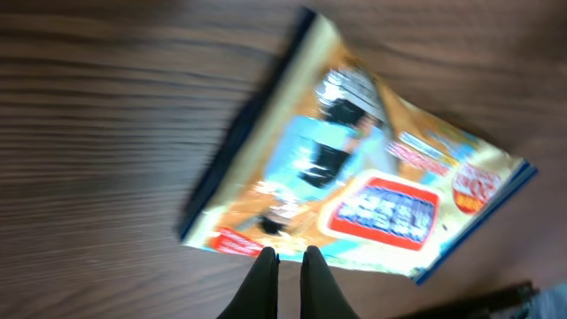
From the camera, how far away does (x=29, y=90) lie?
0.364ft

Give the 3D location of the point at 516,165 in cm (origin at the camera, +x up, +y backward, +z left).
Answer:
(-0.4, -22.0, -18.0)

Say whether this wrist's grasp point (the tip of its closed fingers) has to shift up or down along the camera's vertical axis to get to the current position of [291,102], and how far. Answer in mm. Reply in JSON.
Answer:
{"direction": "up", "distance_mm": 59}

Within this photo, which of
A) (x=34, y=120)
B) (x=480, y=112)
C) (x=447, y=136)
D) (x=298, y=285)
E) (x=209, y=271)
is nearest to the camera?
(x=298, y=285)

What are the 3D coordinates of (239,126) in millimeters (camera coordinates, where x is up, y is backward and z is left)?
(17, -147, 23)

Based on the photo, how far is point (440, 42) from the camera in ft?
0.490

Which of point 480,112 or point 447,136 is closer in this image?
point 447,136

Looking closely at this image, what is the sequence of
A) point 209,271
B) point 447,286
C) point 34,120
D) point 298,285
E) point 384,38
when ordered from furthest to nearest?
point 447,286 > point 209,271 > point 384,38 > point 34,120 > point 298,285

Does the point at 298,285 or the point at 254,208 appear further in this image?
the point at 254,208

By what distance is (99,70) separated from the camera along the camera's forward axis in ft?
0.372

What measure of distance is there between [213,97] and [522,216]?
0.359m

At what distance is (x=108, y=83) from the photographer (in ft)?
0.385

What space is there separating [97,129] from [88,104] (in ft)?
0.041

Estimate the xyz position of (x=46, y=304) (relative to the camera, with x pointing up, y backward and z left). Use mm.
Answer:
(-95, -187, 157)

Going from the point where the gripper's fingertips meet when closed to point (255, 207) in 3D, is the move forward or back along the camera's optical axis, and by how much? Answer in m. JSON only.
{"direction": "forward", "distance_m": 0.053}

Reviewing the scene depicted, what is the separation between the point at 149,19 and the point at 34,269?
0.162 meters

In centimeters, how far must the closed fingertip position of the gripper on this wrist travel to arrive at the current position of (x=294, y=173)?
5.2

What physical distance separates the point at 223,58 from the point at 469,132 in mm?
176

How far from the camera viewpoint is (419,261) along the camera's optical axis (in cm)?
21.0

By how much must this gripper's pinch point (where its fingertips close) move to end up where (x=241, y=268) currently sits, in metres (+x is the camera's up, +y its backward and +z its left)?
(-0.051, -0.129, 0.033)

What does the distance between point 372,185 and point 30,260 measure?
198 millimetres

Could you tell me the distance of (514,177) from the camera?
22.3 centimetres

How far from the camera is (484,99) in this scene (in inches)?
7.28

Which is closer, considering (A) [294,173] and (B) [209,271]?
(A) [294,173]

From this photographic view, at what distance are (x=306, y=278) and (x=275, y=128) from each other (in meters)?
0.072

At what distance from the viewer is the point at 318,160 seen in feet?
0.452

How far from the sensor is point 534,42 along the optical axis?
167 mm
